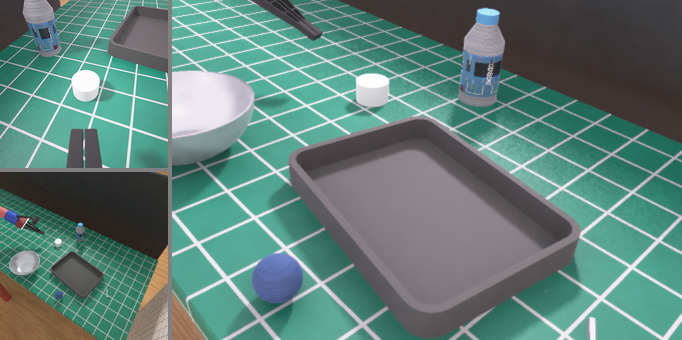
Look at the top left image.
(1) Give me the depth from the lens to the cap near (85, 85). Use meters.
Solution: 0.17m
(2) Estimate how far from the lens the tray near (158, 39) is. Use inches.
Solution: 12in
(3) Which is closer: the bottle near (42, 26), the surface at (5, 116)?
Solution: the surface at (5, 116)
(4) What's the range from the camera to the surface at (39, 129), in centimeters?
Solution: 16cm
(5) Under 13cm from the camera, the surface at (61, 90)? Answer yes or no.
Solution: no
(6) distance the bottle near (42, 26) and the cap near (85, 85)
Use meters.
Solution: 0.14m
